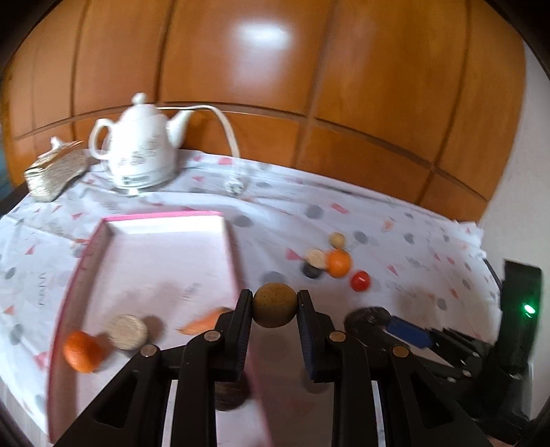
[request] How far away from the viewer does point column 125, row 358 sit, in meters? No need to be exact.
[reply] 0.13 m
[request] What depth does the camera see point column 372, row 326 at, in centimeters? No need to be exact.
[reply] 16 cm
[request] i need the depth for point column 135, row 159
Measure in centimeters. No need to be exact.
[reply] 30 cm
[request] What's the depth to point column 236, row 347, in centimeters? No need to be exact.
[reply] 7 cm
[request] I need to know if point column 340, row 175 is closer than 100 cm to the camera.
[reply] Yes
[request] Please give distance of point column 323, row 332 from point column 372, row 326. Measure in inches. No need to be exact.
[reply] 4 in
